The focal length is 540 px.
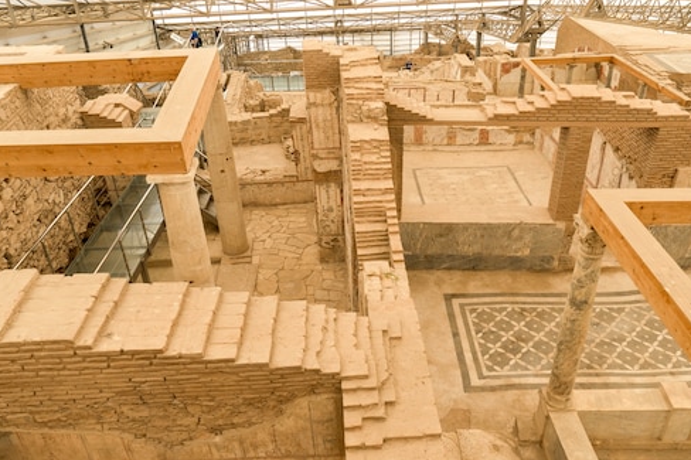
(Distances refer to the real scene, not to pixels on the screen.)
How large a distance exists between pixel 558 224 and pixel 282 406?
5305 mm

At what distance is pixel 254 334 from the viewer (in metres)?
4.24

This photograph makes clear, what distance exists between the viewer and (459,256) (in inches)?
320

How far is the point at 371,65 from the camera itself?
8.11 meters

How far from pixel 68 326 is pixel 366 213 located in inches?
147

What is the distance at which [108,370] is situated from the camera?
13.1 feet

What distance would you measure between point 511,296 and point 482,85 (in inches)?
333

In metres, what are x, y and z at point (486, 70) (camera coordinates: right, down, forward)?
(4.32, -4.90, 16.20)

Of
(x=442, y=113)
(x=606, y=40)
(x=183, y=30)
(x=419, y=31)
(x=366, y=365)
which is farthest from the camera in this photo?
(x=419, y=31)

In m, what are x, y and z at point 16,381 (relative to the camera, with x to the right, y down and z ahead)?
(-2.40, 1.11, 4.11)

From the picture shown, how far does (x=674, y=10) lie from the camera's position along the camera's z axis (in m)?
14.1

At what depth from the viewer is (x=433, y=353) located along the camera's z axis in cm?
687

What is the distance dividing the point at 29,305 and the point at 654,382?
6.51 m

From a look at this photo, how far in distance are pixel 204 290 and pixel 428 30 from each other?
25346mm

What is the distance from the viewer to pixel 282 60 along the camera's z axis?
2717 cm

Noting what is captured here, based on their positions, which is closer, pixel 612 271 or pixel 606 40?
pixel 612 271

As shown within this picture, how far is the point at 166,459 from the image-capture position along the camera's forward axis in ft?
15.2

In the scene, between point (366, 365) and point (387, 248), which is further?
point (387, 248)

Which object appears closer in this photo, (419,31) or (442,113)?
(442,113)

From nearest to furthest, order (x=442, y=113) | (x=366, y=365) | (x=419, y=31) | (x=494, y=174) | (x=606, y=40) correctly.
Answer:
1. (x=366, y=365)
2. (x=442, y=113)
3. (x=494, y=174)
4. (x=606, y=40)
5. (x=419, y=31)

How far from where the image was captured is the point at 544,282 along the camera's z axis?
7.93 m

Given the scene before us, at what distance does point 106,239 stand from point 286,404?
4.68 m

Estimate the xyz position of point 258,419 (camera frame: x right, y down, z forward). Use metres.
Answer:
(-0.70, 1.54, 4.39)
